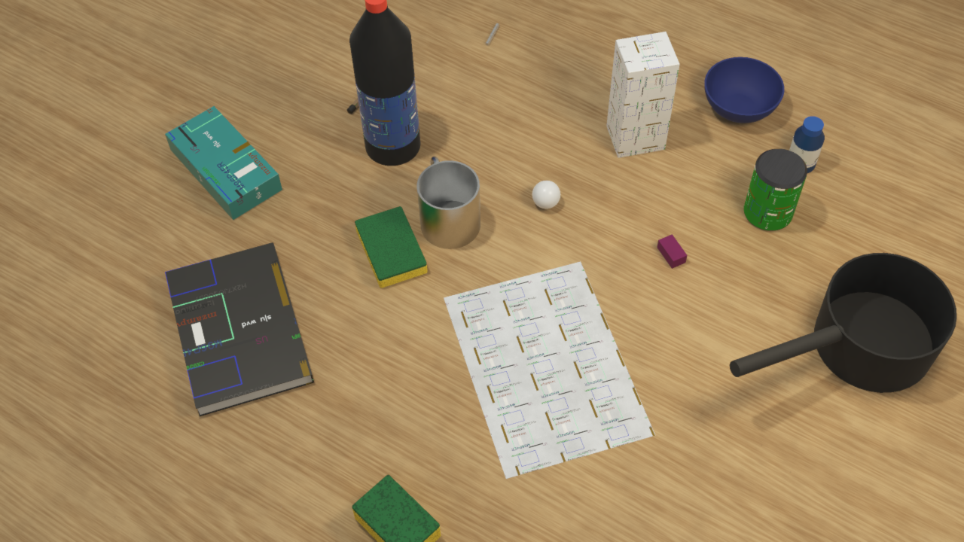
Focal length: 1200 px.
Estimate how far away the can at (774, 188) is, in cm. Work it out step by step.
Real size ≈ 12.2 cm
Opposite edges: (761, 228), (787, 150)
Size in the image = √((787 − 761)² + (228 − 150)²) = 82 px
Distance = focal length × real size / size in the image = 1200 × 12.2 / 82 = 178.5 cm
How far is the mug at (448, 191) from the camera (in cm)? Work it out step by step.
Real size ≈ 13.0 cm
Opposite edges: (447, 160), (450, 249)
Size in the image = √((450 − 447)² + (249 − 160)²) = 89 px
Distance = focal length × real size / size in the image = 1200 × 13.0 / 89 = 175.3 cm
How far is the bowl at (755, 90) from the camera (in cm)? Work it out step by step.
Real size ≈ 12.3 cm
Opposite edges: (705, 90), (784, 90)
Size in the image = 784 − 705 = 79 px
Distance = focal length × real size / size in the image = 1200 × 12.3 / 79 = 186.8 cm
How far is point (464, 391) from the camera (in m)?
1.644
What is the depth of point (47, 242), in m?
1.797
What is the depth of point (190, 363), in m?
1.648
